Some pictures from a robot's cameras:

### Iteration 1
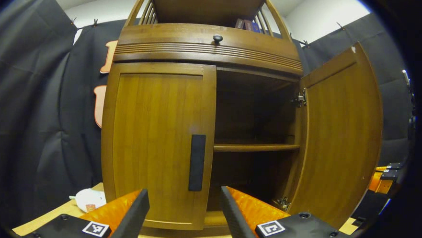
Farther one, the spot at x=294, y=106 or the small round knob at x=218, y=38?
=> the spot at x=294, y=106
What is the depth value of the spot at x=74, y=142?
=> 69.3 centimetres

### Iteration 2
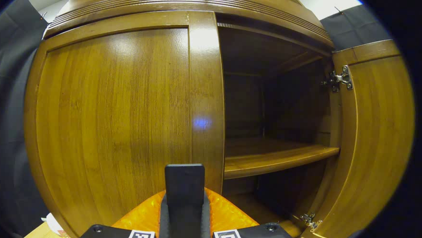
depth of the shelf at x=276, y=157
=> 23.5 centimetres
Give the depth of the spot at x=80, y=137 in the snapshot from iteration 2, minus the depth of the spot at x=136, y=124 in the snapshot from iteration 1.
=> -20.9 centimetres
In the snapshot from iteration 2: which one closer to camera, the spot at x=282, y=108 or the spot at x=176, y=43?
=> the spot at x=176, y=43

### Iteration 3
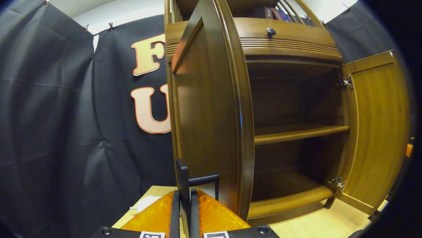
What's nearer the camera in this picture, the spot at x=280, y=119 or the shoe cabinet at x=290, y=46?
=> the shoe cabinet at x=290, y=46
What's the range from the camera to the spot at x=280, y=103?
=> 69.1 centimetres
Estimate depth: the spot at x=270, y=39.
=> 34.3 centimetres

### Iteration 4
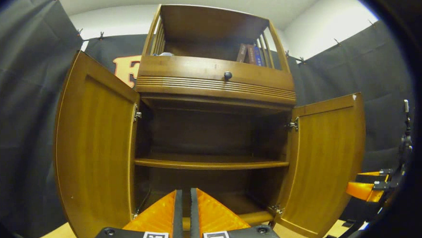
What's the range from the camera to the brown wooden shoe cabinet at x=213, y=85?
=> 45.7 centimetres

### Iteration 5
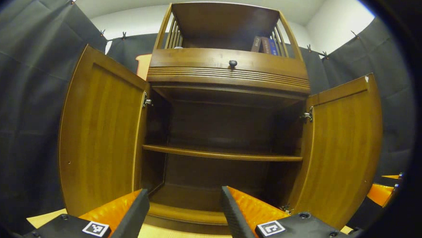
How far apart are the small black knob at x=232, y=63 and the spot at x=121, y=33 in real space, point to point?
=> 129.0 centimetres
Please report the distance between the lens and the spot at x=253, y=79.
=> 45.8 centimetres
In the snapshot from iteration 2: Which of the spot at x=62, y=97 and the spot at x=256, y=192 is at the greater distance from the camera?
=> the spot at x=256, y=192
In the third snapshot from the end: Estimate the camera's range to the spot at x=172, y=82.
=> 35.2 centimetres

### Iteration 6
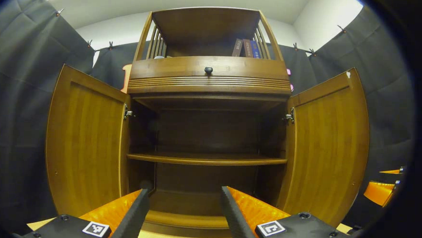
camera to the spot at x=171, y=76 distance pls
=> 47.4 centimetres
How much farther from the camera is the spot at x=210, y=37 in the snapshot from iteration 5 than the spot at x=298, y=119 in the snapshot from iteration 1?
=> 43.9 centimetres
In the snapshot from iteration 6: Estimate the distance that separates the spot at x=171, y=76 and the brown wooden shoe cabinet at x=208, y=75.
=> 12.4 centimetres
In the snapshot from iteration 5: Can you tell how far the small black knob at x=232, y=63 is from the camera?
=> 44.5 centimetres
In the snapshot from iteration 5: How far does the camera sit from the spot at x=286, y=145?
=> 59.8 centimetres
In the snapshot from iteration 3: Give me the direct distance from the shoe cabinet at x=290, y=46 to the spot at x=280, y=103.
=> 39.0 centimetres
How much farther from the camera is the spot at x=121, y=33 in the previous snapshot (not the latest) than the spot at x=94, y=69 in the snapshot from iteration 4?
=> 87.8 centimetres
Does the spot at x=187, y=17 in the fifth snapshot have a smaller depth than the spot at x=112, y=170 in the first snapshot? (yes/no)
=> no
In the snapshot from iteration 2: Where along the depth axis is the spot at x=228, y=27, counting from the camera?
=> 18.6 centimetres
